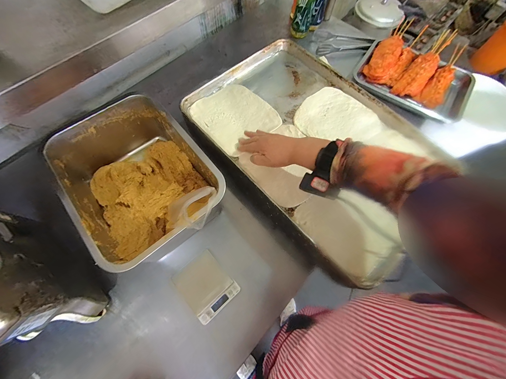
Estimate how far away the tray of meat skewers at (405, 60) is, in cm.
72.4
